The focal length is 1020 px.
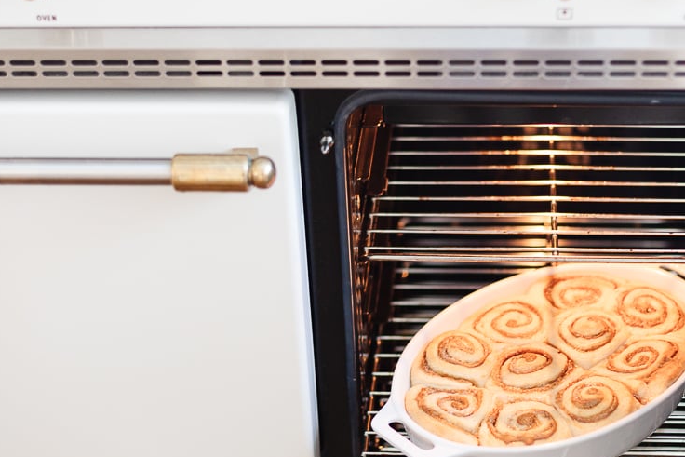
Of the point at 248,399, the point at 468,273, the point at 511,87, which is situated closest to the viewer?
the point at 511,87

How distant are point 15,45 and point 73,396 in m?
0.33

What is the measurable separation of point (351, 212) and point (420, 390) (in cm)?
18

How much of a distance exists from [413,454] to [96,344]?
0.98 ft

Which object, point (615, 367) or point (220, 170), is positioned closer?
point (220, 170)

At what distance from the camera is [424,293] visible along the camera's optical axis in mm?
1228

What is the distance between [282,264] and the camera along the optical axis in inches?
34.3

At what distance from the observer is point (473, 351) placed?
995mm

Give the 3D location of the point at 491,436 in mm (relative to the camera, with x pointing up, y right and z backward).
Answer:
(-188, 135, -920)

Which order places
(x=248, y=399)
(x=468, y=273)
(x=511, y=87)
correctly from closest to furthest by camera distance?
1. (x=511, y=87)
2. (x=248, y=399)
3. (x=468, y=273)

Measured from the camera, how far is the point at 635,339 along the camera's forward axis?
3.27 ft

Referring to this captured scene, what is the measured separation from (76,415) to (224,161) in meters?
0.32

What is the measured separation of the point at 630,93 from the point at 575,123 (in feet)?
0.25

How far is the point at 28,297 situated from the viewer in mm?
915

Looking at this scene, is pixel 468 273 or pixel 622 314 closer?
pixel 622 314

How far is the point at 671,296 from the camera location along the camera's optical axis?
1.04 meters

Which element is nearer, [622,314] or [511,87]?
[511,87]

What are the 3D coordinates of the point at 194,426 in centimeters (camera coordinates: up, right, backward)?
(-18, -14, -96)

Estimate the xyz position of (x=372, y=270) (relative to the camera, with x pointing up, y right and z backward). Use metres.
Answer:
(-0.05, 0.03, -1.13)

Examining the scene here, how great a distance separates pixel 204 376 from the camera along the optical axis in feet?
3.06

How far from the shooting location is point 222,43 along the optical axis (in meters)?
0.81

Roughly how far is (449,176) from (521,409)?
334 mm

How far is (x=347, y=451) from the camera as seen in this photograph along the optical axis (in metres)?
0.99
